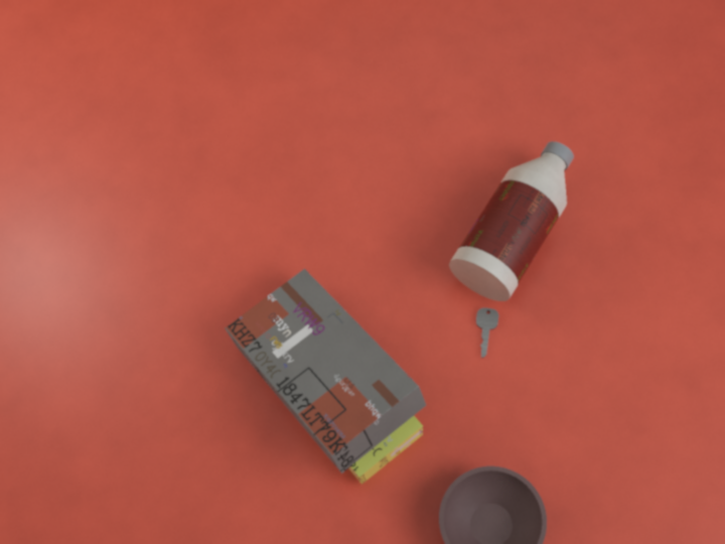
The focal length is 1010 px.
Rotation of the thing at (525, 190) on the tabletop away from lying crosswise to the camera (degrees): 58 deg
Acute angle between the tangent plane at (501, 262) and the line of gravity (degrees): 64 deg
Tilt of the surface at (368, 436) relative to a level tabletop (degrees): 74 deg
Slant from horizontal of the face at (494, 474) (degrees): 59 deg
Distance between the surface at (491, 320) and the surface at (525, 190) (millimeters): 128 mm
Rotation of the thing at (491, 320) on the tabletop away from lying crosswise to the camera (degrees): 80 deg
